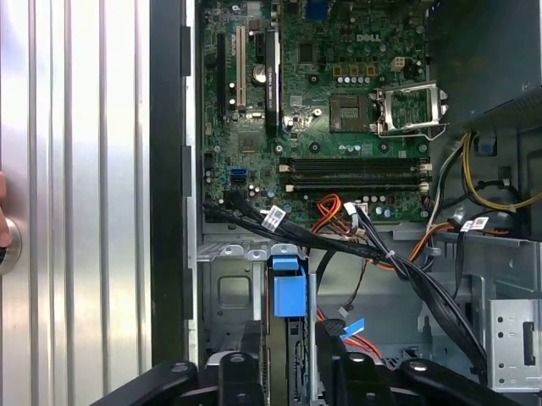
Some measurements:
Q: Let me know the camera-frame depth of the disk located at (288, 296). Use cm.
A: 22.1 centimetres
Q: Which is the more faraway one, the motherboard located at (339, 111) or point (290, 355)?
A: the motherboard located at (339, 111)
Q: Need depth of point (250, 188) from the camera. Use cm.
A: 35.3 centimetres
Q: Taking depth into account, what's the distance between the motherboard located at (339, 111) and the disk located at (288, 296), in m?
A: 0.226 metres
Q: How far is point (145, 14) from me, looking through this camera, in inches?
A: 15.1 inches
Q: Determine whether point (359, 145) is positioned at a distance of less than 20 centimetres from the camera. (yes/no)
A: no
